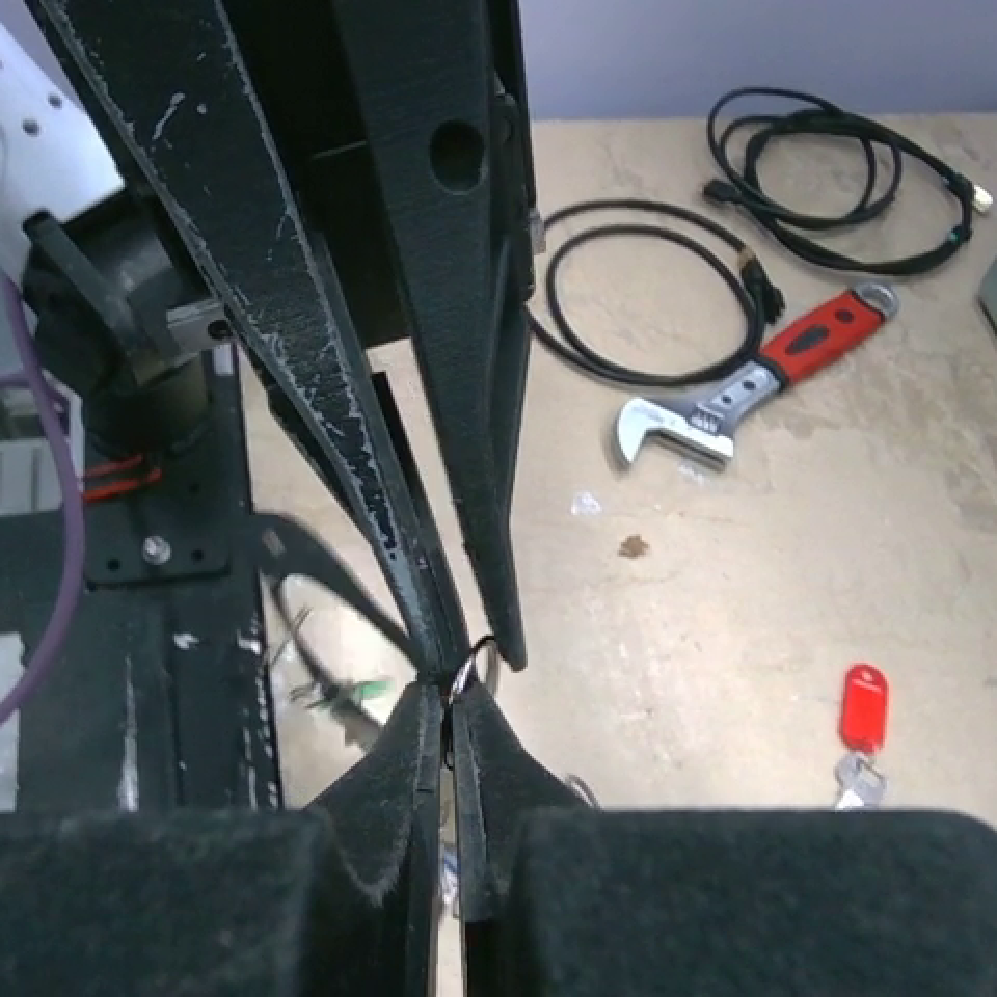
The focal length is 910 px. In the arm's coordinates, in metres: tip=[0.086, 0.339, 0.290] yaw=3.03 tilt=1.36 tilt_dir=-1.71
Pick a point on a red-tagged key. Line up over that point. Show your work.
Red-tagged key: pixel (863, 686)
Spot straight below the gripper: (377, 990)
Offset right in the image ≈ 0.243 m
Offset up in the image ≈ 0.138 m
Image right, in the arm's axes = (cos(yaw), sin(yaw)) = (cos(3.03), sin(3.03)) = (-0.994, 0.111)
Image up, in the arm's axes = (-sin(yaw), cos(yaw)) = (-0.111, -0.994)
Move = offset right × image right + offset up × image up = 0.243 × (-0.994, 0.111) + 0.138 × (-0.111, -0.994) = (-0.257, -0.110) m
New position = tip + move = (0.086, 0.339) + (-0.257, -0.110) = (-0.171, 0.229) m
Length of the move = √((-0.257)² + (-0.110)²) = 0.280 m
Already lined up (within 0.02 m)? 0.280 ≥ 0.02, so no
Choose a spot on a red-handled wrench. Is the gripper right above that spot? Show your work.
Red-handled wrench: pixel (692, 420)
Spot straight below the gripper: (377, 990)
Offset right in the image ≈ 0.173 m
Offset up in the image ≈ 0.297 m
Image right, in the arm's axes = (cos(yaw), sin(yaw)) = (cos(3.03), sin(3.03)) = (-0.994, 0.111)
Image up, in the arm's axes = (-sin(yaw), cos(yaw)) = (-0.111, -0.994)
Move = offset right × image right + offset up × image up = 0.173 × (-0.994, 0.111) + 0.297 × (-0.111, -0.994) = (-0.205, -0.276) m
New position = tip + move = (0.086, 0.339) + (-0.205, -0.276) = (-0.119, 0.063) m
Length of the move = √((-0.205)² + (-0.276)²) = 0.344 m
Lined up (within 0.02 m)? 0.344 ≥ 0.02, so no
